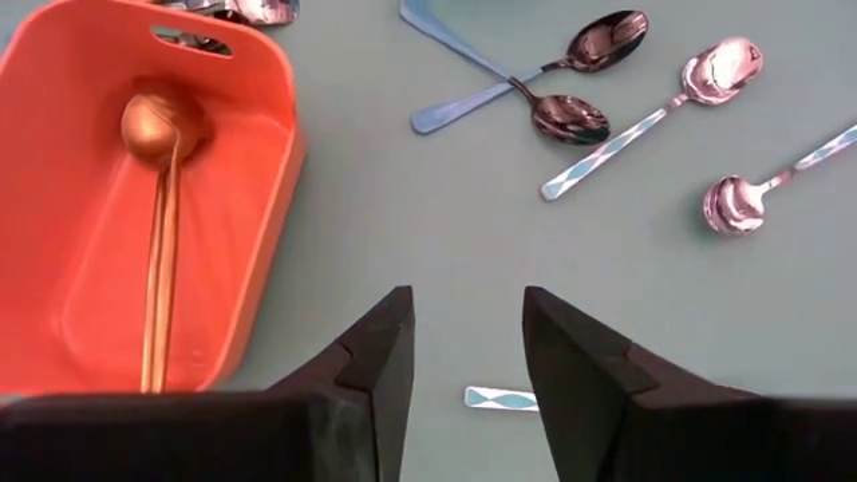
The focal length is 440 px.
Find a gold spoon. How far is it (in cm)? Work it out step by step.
Location: (165, 129)
Opposite edges: (165, 83), (165, 380)
Size in the image = 380 - 83 = 297 px
True size ~ 17.7 cm
Distance from the camera = focal length * true size / size in the image = 440 * 17.7 / 297 = 26.2 cm
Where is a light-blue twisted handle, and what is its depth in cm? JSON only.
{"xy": [555, 188], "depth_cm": 28.0}
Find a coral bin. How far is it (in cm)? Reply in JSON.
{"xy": [75, 185], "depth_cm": 26.8}
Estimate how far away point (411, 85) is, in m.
0.302
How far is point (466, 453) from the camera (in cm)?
24.8
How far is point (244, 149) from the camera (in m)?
0.289
